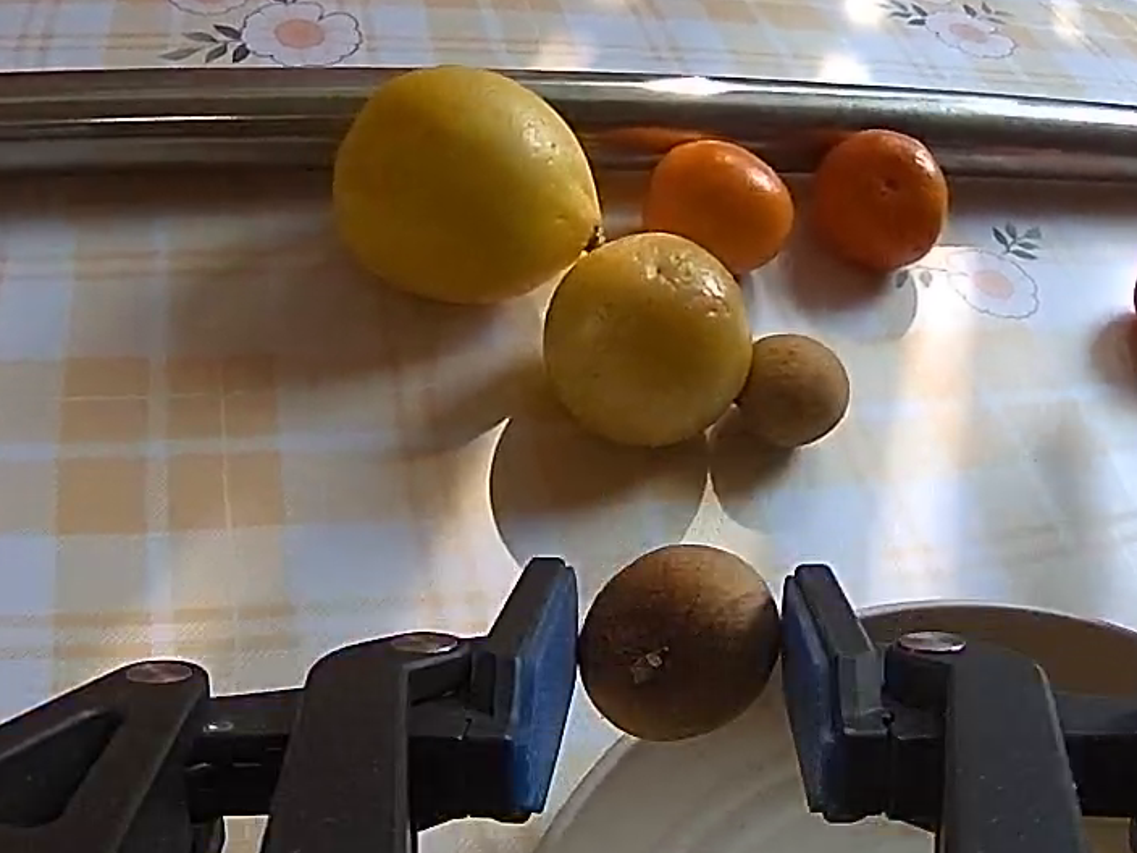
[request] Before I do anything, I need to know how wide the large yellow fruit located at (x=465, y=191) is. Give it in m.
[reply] 0.060
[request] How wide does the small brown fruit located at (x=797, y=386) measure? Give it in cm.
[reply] 2.5
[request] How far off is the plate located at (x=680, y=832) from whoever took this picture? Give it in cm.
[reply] 19.5
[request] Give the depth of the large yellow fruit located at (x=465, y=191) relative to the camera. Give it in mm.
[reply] 263
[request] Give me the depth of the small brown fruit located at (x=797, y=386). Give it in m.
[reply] 0.275
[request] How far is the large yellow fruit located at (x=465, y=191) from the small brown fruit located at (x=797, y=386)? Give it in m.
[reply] 0.086
